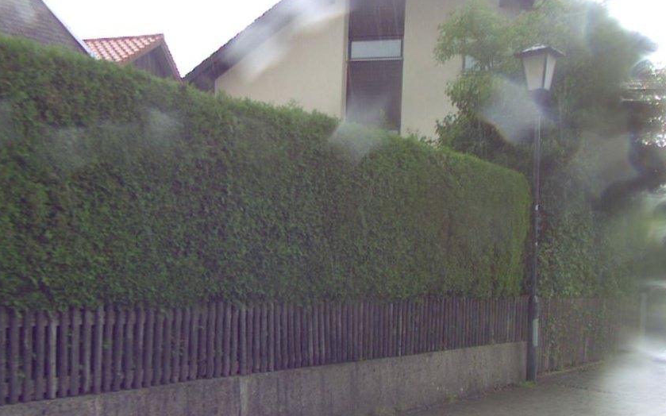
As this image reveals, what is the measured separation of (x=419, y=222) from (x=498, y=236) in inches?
70.6

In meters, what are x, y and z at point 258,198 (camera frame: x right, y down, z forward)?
(-0.58, -0.07, 6.16)

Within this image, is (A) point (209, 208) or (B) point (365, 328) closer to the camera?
(A) point (209, 208)

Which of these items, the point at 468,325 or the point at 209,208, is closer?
the point at 209,208

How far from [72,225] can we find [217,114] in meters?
1.65

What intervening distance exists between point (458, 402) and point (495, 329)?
5.51 ft

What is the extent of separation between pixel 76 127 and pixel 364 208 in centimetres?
325

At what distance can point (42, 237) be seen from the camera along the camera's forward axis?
4523 millimetres

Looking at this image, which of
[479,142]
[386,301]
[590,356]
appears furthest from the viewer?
[590,356]

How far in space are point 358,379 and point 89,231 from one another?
3347 millimetres

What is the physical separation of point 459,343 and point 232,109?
14.0 ft

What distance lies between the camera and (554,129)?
38.0ft

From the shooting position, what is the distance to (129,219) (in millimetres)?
5100

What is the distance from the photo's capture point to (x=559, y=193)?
37.3 ft

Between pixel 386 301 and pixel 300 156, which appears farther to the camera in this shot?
pixel 386 301

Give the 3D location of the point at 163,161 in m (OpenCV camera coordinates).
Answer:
(-1.17, -0.31, 5.37)

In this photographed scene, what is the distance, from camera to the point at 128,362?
5154 mm

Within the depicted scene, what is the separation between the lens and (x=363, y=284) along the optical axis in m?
7.43

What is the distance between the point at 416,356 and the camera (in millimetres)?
8218

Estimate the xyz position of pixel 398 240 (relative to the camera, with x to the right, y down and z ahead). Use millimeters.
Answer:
(607, 317, 7862)

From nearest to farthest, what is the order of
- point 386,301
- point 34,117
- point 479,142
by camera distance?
1. point 34,117
2. point 386,301
3. point 479,142

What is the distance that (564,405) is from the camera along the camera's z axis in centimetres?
862

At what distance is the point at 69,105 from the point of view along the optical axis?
4.75 m
